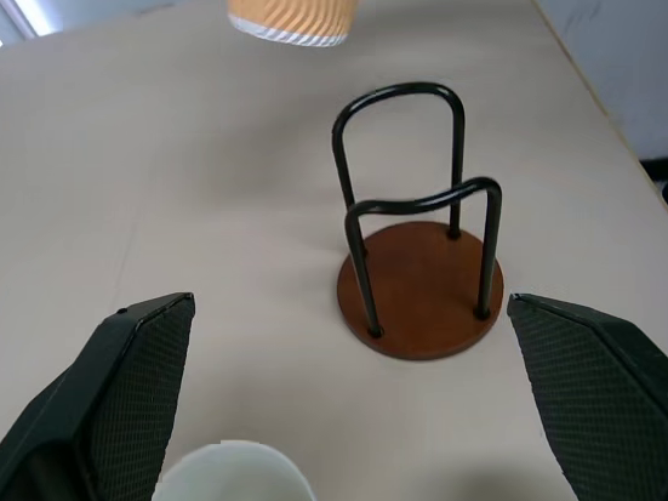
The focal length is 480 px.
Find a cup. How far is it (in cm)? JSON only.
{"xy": [296, 11], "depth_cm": 20.3}
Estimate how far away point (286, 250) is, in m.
0.356
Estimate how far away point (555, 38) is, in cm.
44.0
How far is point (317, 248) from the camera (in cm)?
35.0
